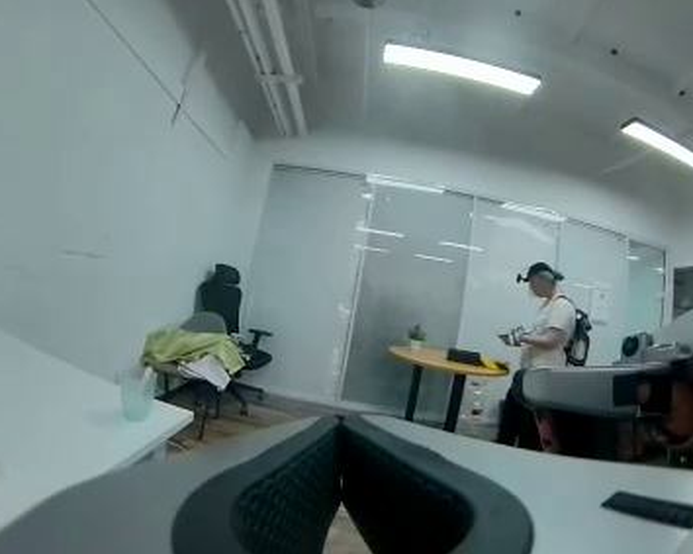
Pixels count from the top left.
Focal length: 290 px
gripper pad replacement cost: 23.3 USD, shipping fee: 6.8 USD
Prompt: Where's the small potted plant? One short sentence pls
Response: The potted plant is on the round wooden-topped table.

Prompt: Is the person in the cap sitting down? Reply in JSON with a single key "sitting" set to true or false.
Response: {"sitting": false}

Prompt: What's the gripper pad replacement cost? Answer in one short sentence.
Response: The gripper pad replacement cost is 23.3 USD.

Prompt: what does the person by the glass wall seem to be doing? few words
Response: Standing and handling a handheld item

Prompt: Estimate the distance from the camera to the pale green cup located at <134, 398>. [m] Number only.
Response: 0.5

